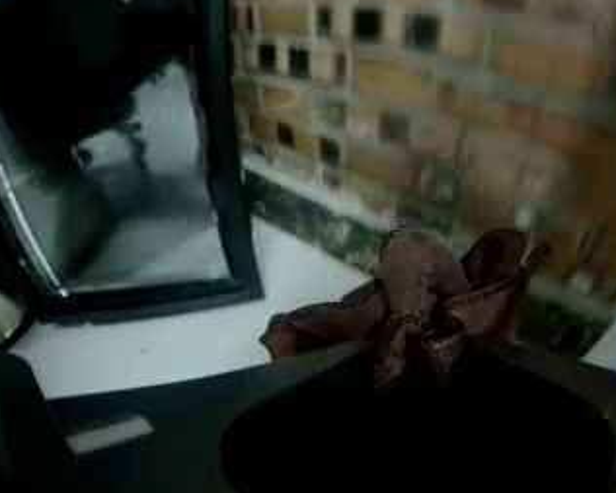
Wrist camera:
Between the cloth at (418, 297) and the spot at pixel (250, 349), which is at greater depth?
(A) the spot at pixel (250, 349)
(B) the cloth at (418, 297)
A
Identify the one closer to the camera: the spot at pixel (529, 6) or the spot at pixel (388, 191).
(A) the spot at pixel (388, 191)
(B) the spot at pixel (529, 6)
B
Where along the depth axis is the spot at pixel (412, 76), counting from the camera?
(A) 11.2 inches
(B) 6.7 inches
A
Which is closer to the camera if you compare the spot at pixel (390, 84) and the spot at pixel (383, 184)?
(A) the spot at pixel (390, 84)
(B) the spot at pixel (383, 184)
A
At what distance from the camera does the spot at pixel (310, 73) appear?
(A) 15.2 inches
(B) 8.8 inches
A
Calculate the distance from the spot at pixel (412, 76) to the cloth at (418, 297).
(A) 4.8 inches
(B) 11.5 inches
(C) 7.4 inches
B
